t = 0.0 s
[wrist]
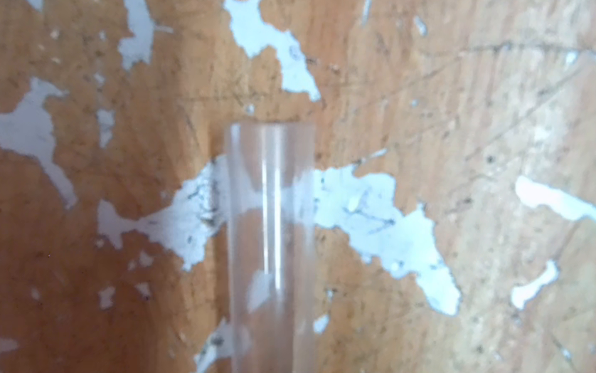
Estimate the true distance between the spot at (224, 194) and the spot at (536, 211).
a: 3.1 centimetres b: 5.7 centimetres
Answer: b
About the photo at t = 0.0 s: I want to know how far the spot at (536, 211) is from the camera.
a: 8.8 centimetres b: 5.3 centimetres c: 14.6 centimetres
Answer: a
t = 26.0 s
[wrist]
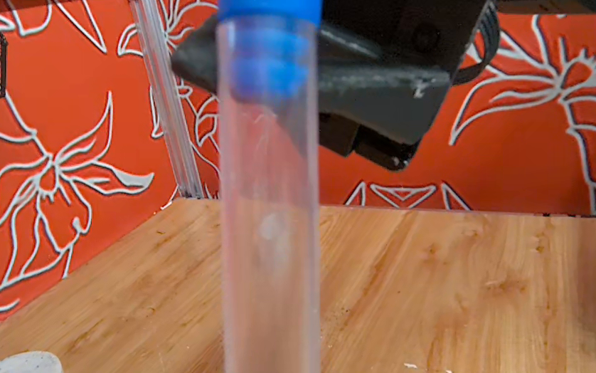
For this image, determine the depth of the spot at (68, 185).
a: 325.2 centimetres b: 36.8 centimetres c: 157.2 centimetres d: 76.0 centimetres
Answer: d
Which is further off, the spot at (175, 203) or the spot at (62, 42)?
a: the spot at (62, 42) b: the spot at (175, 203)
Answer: b
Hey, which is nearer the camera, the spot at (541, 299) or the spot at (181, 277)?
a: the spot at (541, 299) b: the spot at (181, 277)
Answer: a
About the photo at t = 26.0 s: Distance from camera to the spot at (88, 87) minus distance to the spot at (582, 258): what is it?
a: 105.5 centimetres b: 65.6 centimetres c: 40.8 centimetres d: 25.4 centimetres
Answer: d
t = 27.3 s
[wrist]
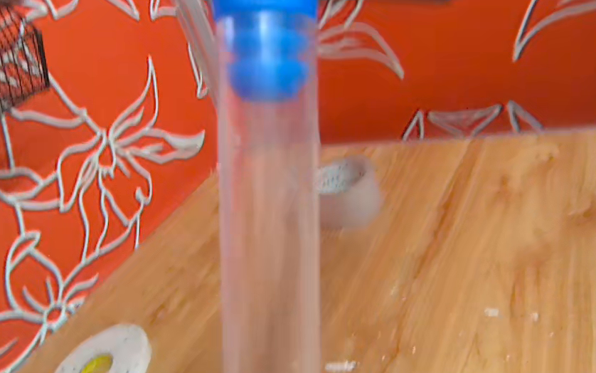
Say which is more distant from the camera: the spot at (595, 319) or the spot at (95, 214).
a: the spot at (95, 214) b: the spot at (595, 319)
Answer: a
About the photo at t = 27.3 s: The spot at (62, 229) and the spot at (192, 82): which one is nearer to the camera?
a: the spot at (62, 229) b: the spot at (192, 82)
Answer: a
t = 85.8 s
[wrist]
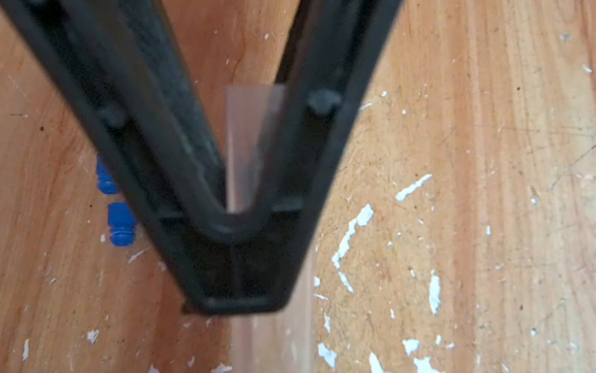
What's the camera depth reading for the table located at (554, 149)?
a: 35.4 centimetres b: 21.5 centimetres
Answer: b
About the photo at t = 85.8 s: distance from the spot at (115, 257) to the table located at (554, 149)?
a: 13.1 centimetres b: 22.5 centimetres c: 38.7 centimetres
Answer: b
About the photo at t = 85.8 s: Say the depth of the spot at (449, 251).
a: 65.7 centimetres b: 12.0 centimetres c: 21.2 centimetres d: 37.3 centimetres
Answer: c
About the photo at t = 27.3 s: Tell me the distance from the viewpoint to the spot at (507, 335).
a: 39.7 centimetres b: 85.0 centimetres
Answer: a
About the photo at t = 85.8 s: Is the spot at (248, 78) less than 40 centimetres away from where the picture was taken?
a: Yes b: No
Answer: a
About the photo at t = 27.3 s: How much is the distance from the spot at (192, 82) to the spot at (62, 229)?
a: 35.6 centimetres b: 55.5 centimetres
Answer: a
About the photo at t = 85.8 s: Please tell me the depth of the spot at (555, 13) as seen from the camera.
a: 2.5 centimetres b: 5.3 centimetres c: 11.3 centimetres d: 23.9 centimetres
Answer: d
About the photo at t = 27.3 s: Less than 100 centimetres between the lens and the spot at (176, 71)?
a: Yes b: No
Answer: a
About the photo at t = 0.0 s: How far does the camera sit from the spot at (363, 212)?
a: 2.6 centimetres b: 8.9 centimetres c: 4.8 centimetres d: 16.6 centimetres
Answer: b
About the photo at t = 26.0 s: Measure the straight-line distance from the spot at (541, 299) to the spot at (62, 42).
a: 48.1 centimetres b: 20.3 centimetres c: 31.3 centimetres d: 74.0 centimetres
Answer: d
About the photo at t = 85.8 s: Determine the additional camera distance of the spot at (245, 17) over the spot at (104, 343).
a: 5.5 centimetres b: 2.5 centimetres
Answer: a
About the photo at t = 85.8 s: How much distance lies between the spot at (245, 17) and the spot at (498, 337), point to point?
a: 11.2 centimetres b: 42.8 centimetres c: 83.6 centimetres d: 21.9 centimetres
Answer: d
